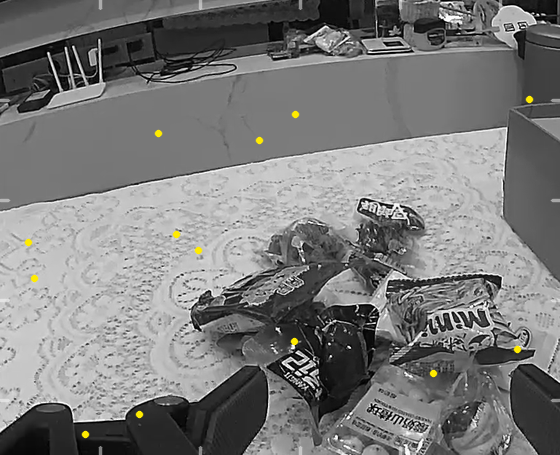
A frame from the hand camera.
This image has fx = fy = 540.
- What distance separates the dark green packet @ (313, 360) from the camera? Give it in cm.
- 29.9 centimeters
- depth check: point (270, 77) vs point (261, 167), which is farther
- Point (270, 77)
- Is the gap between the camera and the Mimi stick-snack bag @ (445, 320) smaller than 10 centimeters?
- No
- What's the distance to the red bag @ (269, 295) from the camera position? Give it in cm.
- 35.7 centimeters
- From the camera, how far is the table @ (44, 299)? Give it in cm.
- 49.1 centimeters
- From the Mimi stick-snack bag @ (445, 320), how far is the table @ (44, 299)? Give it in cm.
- 37.8 centimeters
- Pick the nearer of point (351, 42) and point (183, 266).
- Point (183, 266)
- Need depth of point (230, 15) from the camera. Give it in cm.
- 181.4 centimeters
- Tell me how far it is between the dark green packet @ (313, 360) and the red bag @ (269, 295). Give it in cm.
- 7.0 centimeters
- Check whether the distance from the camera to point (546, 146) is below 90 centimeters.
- Yes
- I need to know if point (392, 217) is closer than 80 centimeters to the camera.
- Yes
